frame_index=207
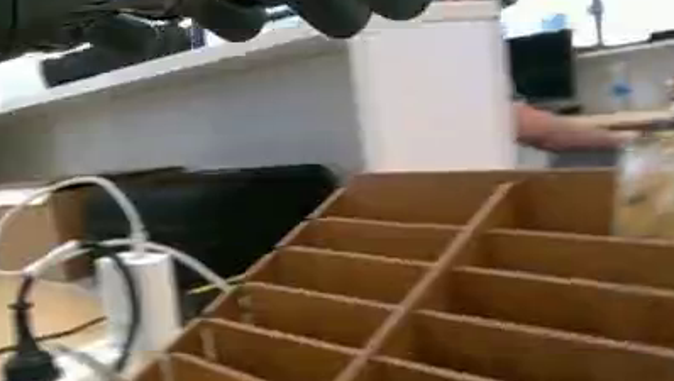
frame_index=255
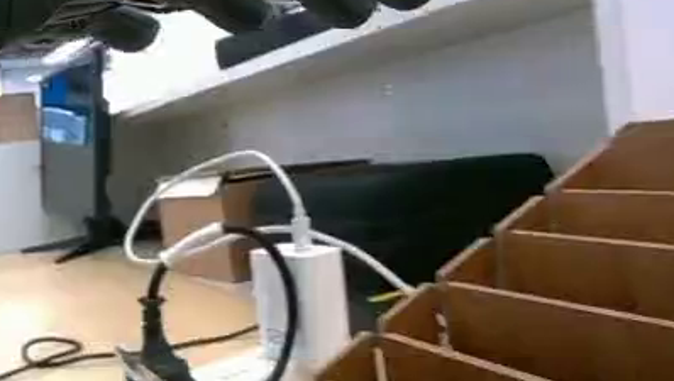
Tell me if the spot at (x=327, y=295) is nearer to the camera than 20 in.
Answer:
Yes
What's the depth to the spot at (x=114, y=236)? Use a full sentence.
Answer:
Along the camera's viewing axis, the spot at (x=114, y=236) is 55.1 in out.
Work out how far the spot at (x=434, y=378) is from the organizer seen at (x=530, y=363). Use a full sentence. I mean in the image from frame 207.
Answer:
The distance separating the spot at (x=434, y=378) and the organizer seen at (x=530, y=363) is roughly 1.2 in.
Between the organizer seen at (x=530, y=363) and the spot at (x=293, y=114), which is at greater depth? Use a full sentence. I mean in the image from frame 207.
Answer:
Between the spot at (x=293, y=114) and the organizer seen at (x=530, y=363), the one that lies farther from the camera is the spot at (x=293, y=114).
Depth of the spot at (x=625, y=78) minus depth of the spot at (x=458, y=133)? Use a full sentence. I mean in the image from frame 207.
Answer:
How much farther the spot at (x=625, y=78) is than the spot at (x=458, y=133) from the camera: 84.9 in.
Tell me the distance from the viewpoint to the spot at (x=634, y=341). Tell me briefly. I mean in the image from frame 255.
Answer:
The camera depth at the spot at (x=634, y=341) is 6.8 in.
